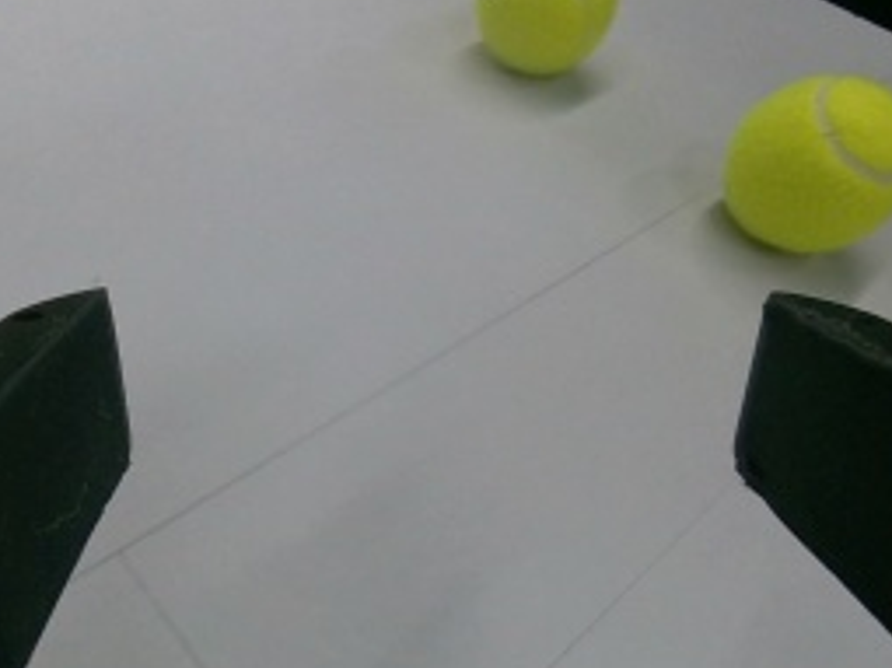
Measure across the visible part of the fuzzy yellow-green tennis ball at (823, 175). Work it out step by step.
Actual span ≈ 6.3 cm
Edge pixels: (823, 78), (823, 250)
Span in pixels = 250 - 78 = 172 px
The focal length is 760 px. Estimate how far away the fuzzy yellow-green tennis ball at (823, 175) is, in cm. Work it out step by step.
Depth = focal length · actual span / span in pixels = 760 · 6.3 / 172 = 27.8 cm
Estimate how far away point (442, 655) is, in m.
0.19
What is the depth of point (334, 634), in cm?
18.9
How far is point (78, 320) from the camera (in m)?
0.09
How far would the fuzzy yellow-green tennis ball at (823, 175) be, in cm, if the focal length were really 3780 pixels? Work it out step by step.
Depth = focal length · actual span / span in pixels = 3780 · 6.3 / 172 = 138.5 cm
